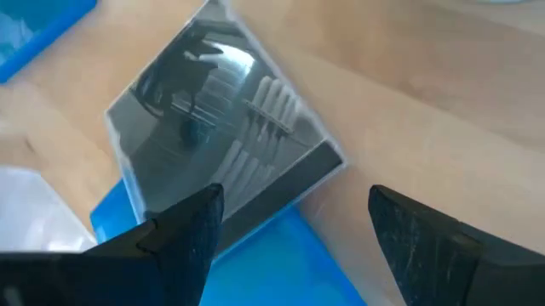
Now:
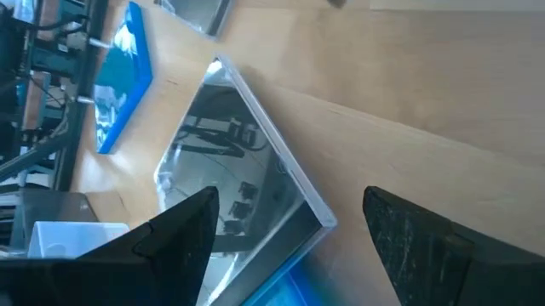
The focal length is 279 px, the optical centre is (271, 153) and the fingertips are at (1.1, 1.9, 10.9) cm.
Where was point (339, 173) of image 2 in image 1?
[337, 128]
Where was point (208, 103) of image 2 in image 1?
[194, 42]
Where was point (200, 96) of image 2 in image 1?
[186, 34]
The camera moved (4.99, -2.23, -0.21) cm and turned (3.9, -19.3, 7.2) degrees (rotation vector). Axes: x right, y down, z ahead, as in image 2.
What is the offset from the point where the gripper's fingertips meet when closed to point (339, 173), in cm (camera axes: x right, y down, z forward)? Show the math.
In image 1: (337, 128)
Lens distortion: small
With the camera's turn undone = (337, 128) rotated by (-3.9, 19.3, -7.2) degrees = (445, 129)
Disparity in x = 445 − 339 = 106 px
Pixels from centre = 445 − 271 = 174 px
Depth = (focal length × move right − pixels from centre × move ahead) / disparity = (279 × 4.99 − 174 × (-0.21)) / 106 = (1392.21 − (-36.54)) / 106 = 1428.75 / 106 = 13.5 cm
Right of the camera = (x − centre x) × depth / focal length = (339 − 271) × 13.5 / 279 = 3.3 cm
Down from the camera = (y − centre y) × depth / focal length = (173 − 153) × 13.5 / 279 = 1.0 cm
Offset = (right, down, depth) − fingertips = (3.3, 1.0, 13.5) − (1.1, 1.9, 10.9) = (2.2, -0.9, 2.6) cm
Between the fingers? no
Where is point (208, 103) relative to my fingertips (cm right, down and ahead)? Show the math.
In image 1: (194, 42)
Lens distortion: small
With the camera's turn undone = (194, 42) rotated by (-3.9, 19.3, -7.2) degrees = (279, 72)
Disparity in x = 279 − 208 = 71 px
Pixels from centre = 279 − 271 = 8 px
Depth = (focal length × move right − pixels from centre × move ahead) / disparity = (279 × 4.99 − 8 × (-0.21)) / 71 = (1392.21 − (-1.68)) / 71 = 1393.89 / 71 = 19.6 cm
Right of the camera = (x − centre x) × depth / focal length = (208 − 271) × 19.6 / 279 = -4.4 cm
Down from the camera = (y − centre y) × depth / focal length = (103 − 153) × 19.6 / 279 = -3.5 cm
Offset = (right, down, depth) − fingertips = (-4.4, -3.5, 19.6) − (1.1, 1.9, 10.9) = (-5.5, -5.4, 8.7) cm
Between the fingers? no
